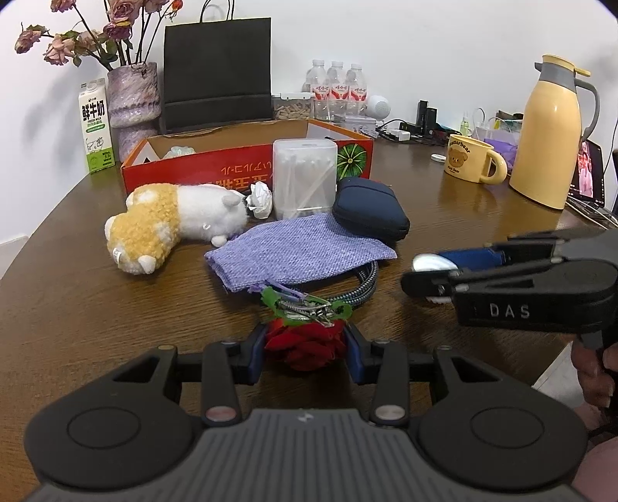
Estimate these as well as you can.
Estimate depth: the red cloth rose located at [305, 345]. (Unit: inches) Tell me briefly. Estimated at 4.9 inches.
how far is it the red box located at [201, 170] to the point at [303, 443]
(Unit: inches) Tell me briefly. ~12.3 inches
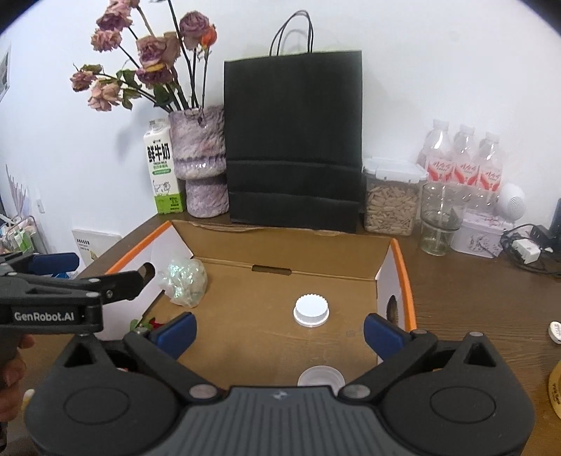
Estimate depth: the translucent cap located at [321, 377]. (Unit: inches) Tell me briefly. Estimated at 8.4 inches.
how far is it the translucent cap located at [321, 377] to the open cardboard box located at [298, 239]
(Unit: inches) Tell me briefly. ~7.3 inches
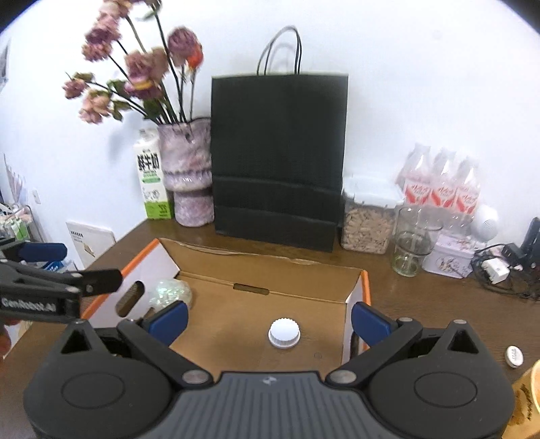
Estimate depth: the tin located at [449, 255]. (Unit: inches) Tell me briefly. Estimated at 15.4 inches.
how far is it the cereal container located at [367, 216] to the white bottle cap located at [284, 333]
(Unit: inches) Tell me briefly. ~10.3 inches
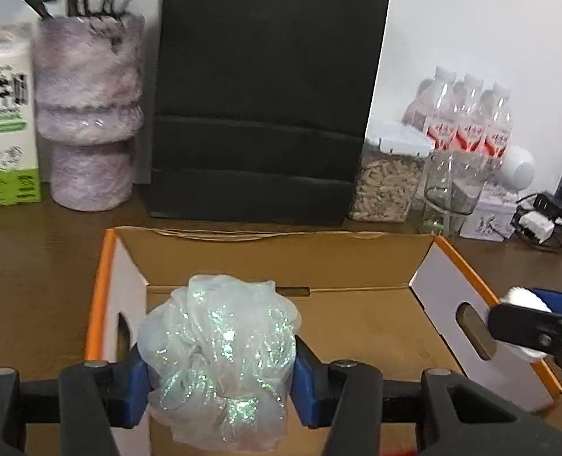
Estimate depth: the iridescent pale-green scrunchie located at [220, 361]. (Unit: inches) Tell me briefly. Estimated at 4.8 inches.
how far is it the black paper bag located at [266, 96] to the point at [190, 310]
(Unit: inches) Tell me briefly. ~15.4 inches
